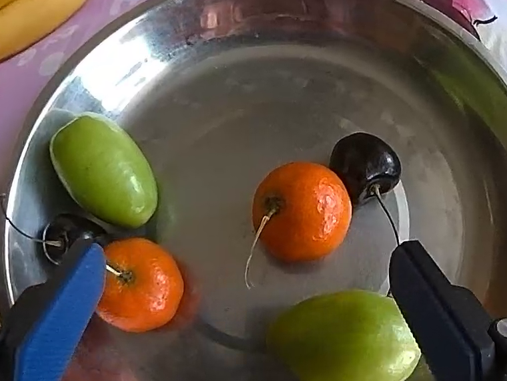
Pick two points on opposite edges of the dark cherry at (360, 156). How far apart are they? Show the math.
True size ≈ 2.9 cm
Opposite edges: (347, 135), (384, 194)
Apparent size = √((384 - 347)² + (194 - 135)²) = 70 px
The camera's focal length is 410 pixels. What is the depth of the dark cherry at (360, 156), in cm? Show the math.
Distance from the camera = focal length · true size / apparent size = 410 · 2.9 / 70 = 17.0 cm
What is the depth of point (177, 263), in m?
0.166
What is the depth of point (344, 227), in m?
0.142
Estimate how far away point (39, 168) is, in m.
0.169
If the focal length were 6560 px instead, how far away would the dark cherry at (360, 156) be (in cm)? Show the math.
Distance from the camera = focal length · true size / apparent size = 6560 · 2.9 / 70 = 271.8 cm
